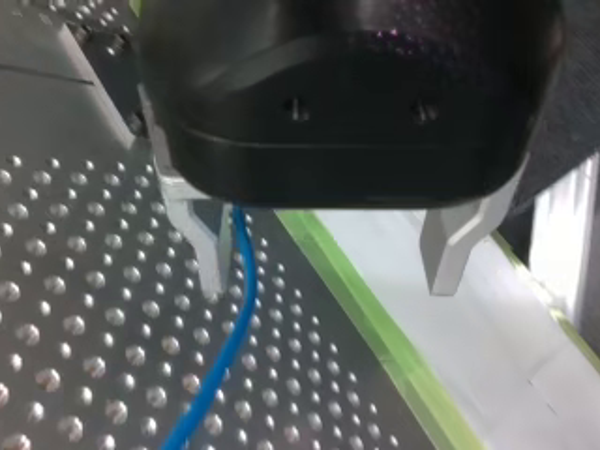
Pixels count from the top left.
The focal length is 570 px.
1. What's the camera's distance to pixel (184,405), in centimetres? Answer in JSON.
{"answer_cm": 24.1}
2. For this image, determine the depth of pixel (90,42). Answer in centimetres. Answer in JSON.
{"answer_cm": 37.6}
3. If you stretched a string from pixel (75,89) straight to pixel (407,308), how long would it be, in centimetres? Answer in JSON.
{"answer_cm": 27.9}
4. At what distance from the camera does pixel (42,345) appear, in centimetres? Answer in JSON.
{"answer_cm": 21.6}
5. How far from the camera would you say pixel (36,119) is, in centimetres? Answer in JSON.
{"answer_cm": 29.9}
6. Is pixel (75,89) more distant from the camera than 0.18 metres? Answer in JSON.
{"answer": true}
